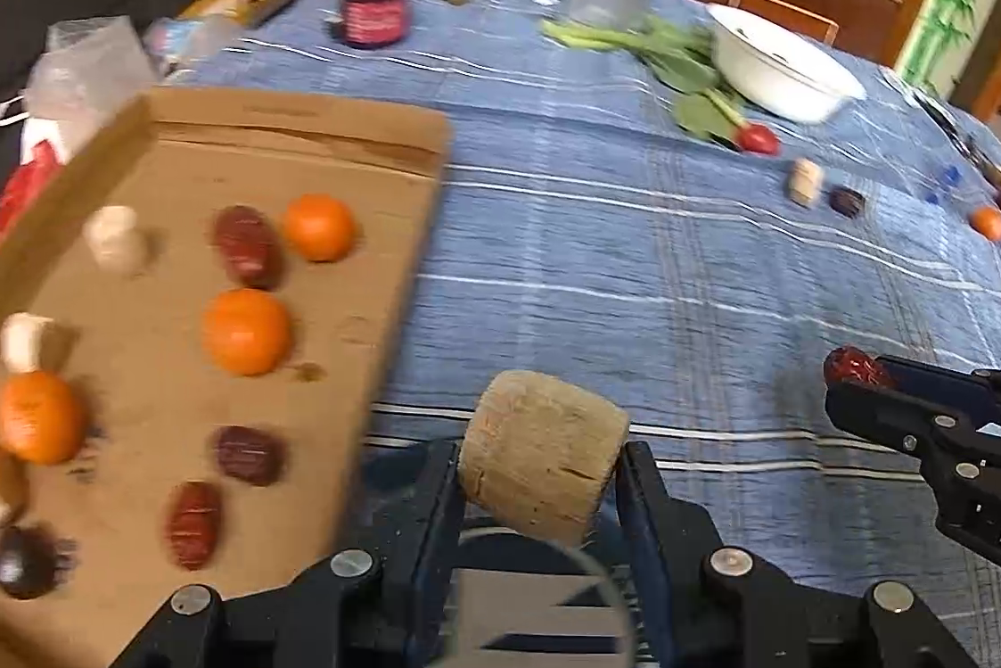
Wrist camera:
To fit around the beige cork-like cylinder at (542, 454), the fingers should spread 29 mm.
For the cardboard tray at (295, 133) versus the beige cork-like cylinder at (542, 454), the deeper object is the cardboard tray.
